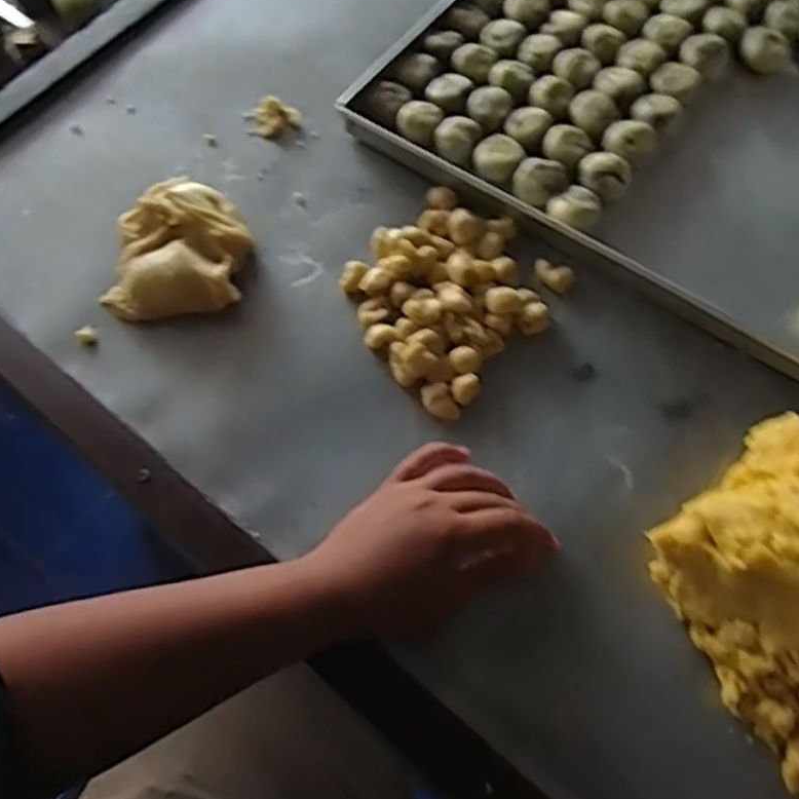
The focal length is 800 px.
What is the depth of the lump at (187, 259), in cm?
65.2
